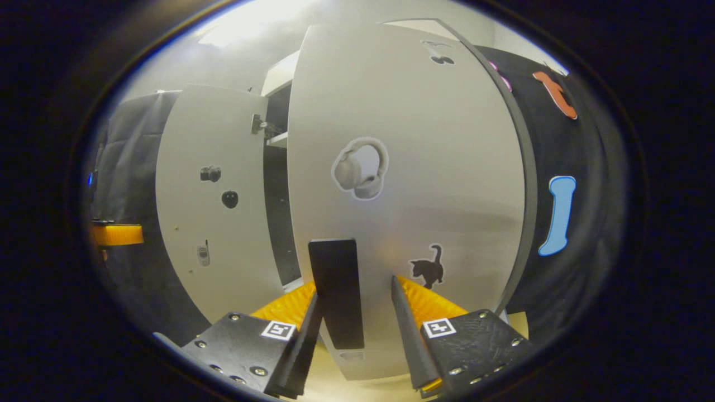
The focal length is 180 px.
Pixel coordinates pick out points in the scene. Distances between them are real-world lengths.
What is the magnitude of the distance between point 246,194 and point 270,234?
0.130m

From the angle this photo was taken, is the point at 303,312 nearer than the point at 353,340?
Yes

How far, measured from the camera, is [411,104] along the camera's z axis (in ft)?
0.395

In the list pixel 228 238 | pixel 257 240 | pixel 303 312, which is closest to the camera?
pixel 303 312

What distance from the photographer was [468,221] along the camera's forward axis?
122 millimetres

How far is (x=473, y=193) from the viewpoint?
0.119 metres

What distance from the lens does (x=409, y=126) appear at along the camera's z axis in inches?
4.88

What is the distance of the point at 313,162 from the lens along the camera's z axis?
0.444ft

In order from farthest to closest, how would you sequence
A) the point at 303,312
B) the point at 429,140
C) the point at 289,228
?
the point at 289,228 → the point at 429,140 → the point at 303,312

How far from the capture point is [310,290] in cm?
11.7

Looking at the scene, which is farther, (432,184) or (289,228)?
(289,228)

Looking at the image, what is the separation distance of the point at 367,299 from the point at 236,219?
1.055 ft

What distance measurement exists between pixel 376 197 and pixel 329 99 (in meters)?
0.106

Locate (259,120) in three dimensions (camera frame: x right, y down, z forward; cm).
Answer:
(-24.2, -23.5, 34.3)

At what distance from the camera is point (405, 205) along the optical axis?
0.132 meters

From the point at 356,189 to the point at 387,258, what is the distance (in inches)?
2.62

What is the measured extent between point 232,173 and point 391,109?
33.9 centimetres

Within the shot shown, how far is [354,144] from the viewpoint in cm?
13.1

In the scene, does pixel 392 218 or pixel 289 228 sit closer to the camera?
pixel 392 218

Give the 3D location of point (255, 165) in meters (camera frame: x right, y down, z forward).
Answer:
(-0.236, -0.103, 0.354)

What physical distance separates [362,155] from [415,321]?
131 millimetres

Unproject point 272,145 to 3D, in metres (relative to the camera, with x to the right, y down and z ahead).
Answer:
(-0.222, -0.175, 0.400)

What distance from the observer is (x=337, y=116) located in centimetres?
13.1
